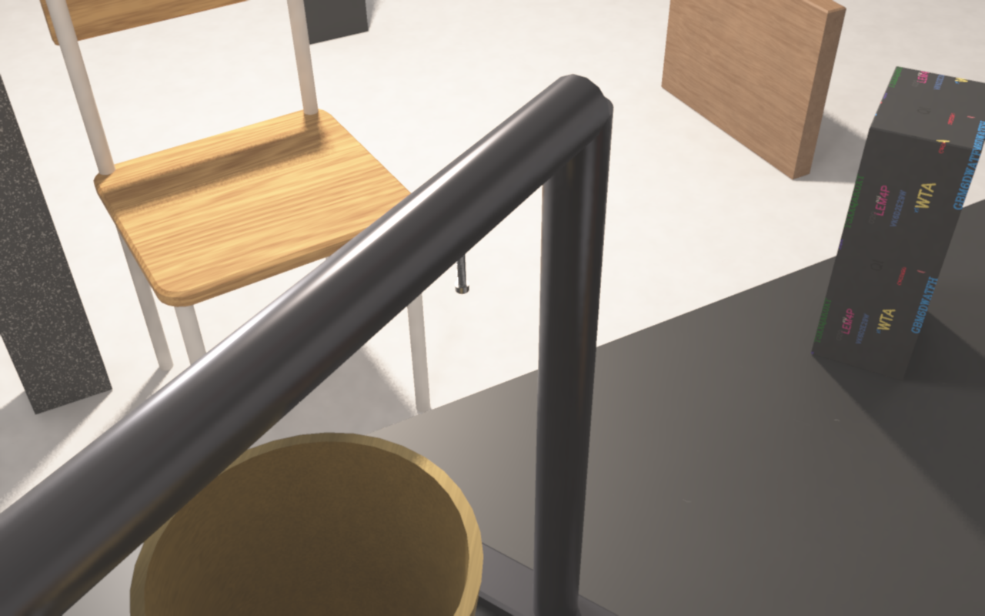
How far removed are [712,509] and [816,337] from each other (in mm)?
163

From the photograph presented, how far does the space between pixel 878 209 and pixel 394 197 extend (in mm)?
1116

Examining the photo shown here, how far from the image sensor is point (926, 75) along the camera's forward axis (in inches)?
24.73

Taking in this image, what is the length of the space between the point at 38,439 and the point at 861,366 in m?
1.627

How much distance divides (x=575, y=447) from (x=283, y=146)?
144.1 cm

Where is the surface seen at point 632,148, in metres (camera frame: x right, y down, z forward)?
(0.367, -0.418, 2.633)

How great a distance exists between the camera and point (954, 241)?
0.793 m

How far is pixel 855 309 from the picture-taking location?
0.656m

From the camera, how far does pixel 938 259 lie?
0.608 m

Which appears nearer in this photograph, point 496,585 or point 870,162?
point 496,585

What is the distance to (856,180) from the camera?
0.603m

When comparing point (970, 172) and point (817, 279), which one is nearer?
point (970, 172)

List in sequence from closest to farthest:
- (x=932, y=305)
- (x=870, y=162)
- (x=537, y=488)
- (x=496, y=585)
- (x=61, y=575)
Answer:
(x=61, y=575), (x=537, y=488), (x=496, y=585), (x=870, y=162), (x=932, y=305)

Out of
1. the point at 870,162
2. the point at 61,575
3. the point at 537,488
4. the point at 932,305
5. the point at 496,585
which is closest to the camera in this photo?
the point at 61,575

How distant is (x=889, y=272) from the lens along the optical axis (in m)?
0.629

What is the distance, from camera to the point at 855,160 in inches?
101.37

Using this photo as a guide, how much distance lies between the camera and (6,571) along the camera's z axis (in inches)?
7.33

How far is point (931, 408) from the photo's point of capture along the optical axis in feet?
2.142

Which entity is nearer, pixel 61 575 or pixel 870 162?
pixel 61 575

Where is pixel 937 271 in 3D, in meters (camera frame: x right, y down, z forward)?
(0.273, -0.022, 0.613)

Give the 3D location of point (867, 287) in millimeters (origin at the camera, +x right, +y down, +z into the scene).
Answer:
(241, -13, 642)

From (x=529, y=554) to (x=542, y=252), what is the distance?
253 mm

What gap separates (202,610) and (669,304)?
1.956 m
